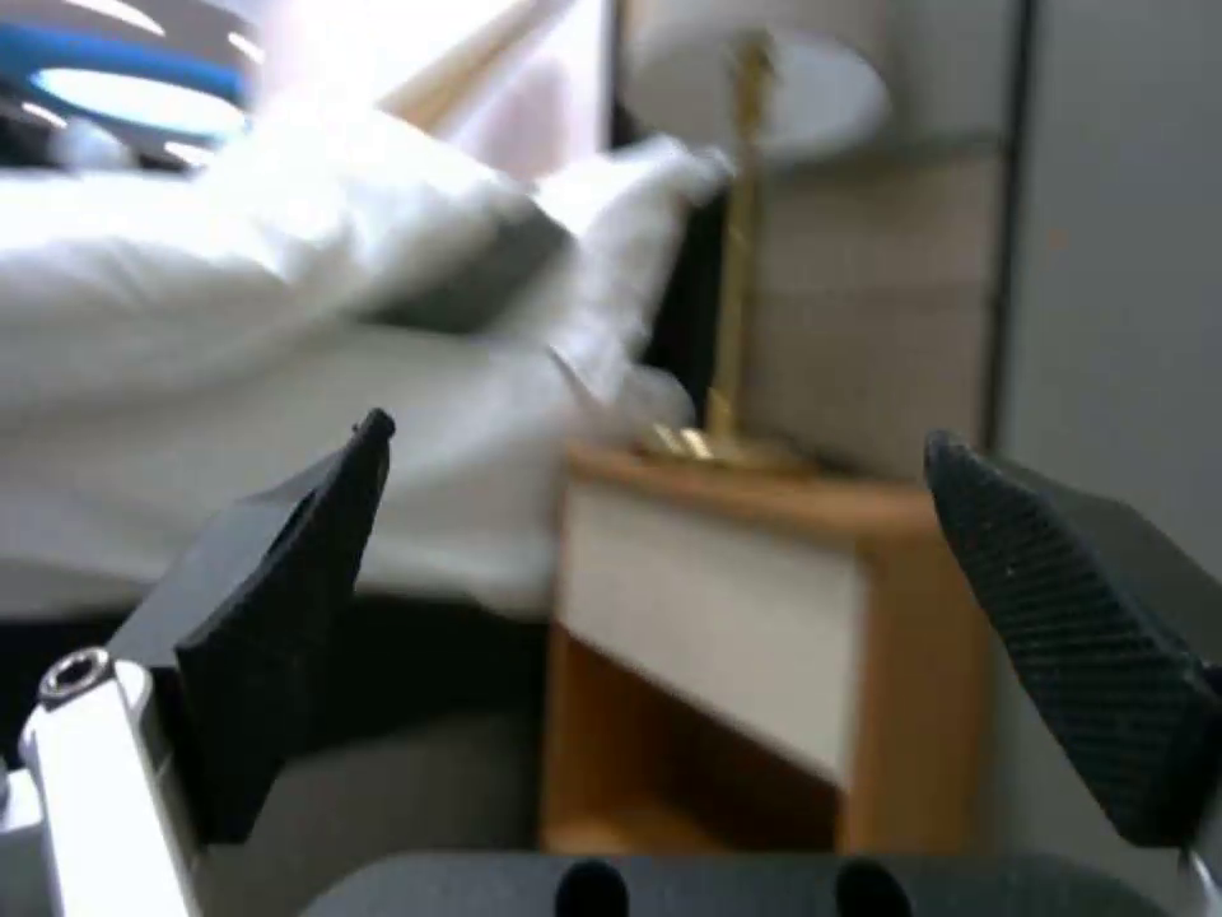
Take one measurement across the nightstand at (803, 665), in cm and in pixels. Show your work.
True size: about 50.5 cm
Opposite edges: (552, 649), (986, 677)
Apparent size = sqrt((986 - 552)^2 + (677 - 649)^2) = 435 px
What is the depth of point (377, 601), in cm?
68.3
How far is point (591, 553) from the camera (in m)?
0.727
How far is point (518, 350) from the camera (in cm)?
77.5
